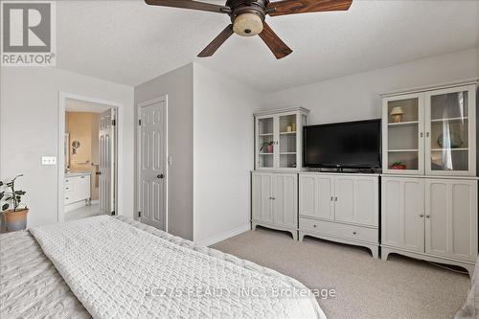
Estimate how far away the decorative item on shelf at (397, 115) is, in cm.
283.6
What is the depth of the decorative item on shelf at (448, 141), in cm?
253.3
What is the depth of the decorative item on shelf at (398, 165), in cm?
282.8
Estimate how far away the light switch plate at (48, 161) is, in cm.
307.9
